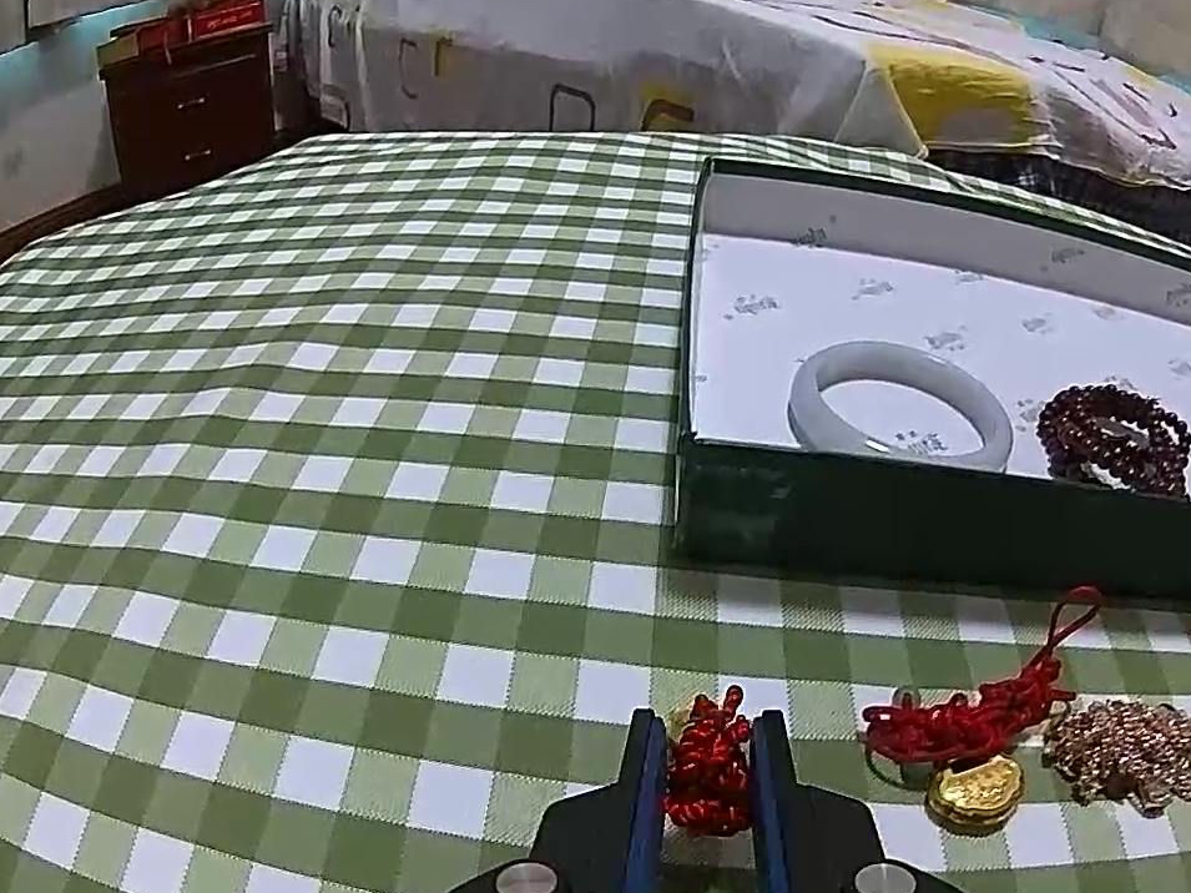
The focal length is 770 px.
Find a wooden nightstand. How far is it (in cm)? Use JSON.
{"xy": [192, 110], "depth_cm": 136.6}
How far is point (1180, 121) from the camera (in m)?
1.02
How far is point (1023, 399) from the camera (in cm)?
25.4
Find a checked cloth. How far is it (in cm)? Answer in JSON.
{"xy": [241, 566], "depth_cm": 16.4}
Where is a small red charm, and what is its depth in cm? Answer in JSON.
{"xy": [705, 763], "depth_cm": 11.3}
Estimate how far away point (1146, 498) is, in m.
0.16
